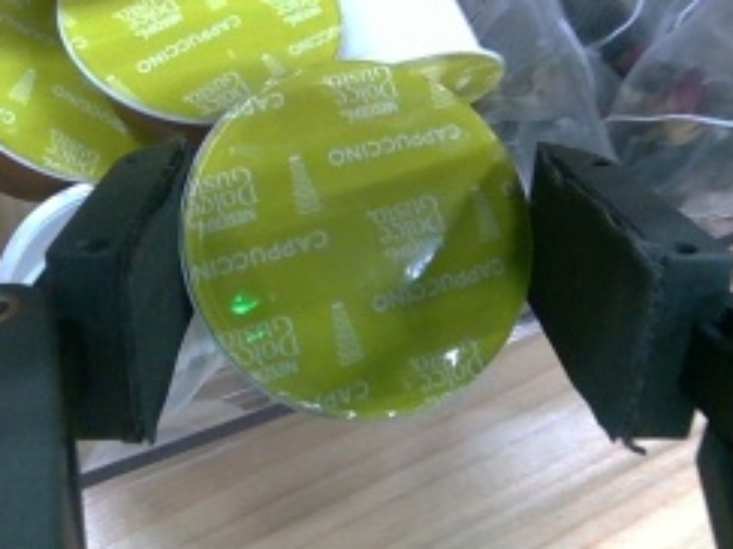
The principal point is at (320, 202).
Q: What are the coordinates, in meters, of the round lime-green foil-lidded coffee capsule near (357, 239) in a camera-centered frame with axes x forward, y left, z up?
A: (0.087, -0.005, -0.005)
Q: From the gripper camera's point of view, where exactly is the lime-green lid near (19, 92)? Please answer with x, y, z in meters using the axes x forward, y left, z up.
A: (0.128, 0.059, 0.022)
